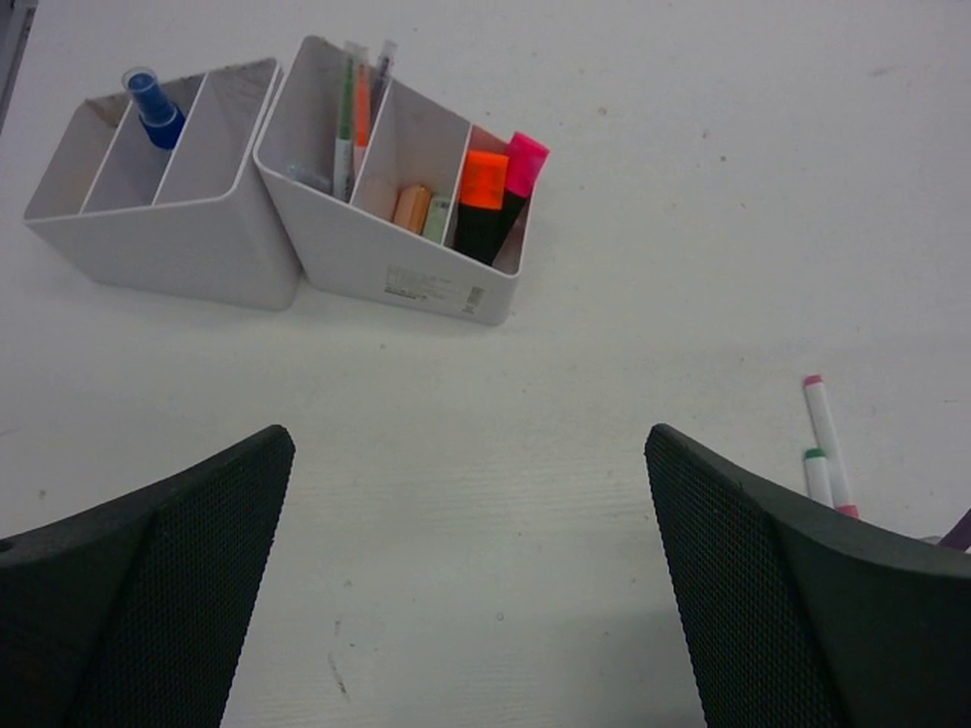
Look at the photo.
open gripper how much for the blue-capped bottle in mm?
19 mm.

What's the z-distance of the white organiser from the camera in mm?
362 mm.

The tan eraser is how far from the camera in mm?
420 mm.

Judging from the image, how far is the tan eraser near x=411, y=210 from the white organiser near x=387, y=264 in mm?
77 mm.

what depth is the blue-capped bottle at
In mm, please.
313 mm.

